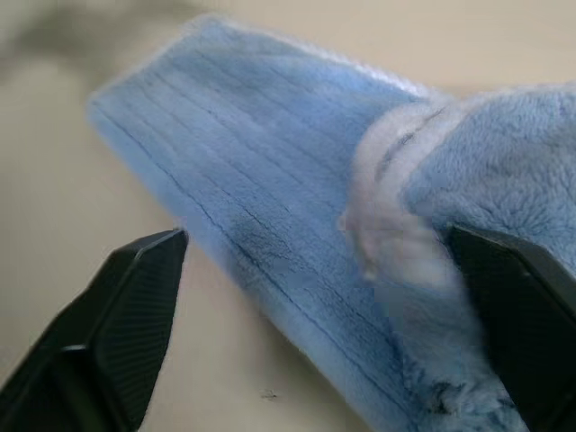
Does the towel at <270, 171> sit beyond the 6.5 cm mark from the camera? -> yes
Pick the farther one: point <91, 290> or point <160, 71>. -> point <160, 71>
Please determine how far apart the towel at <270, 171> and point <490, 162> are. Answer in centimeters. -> 7.8 cm
